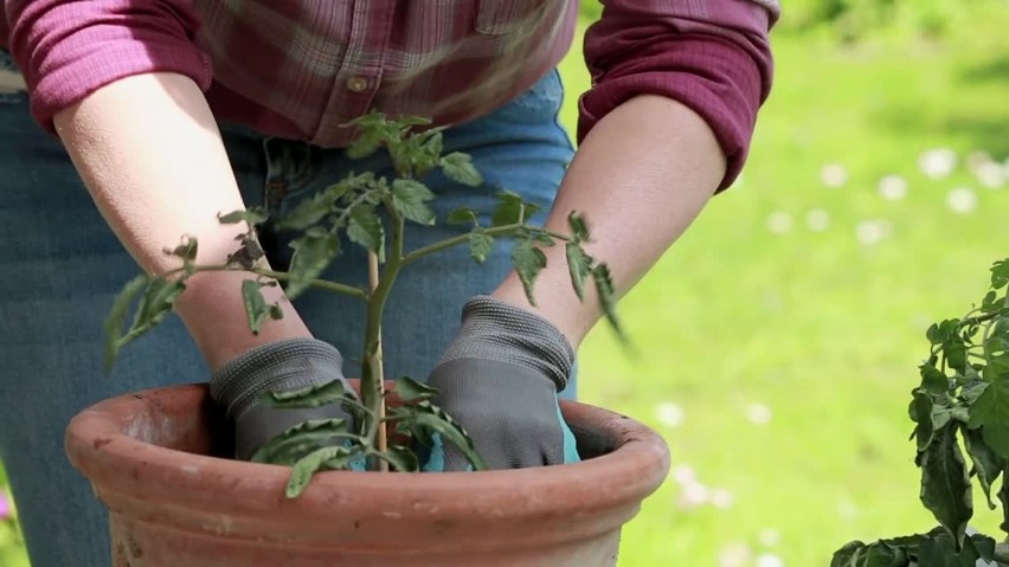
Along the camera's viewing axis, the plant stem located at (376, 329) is 149 cm out.
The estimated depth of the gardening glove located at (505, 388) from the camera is 155 cm.
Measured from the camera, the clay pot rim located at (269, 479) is 136 cm away.
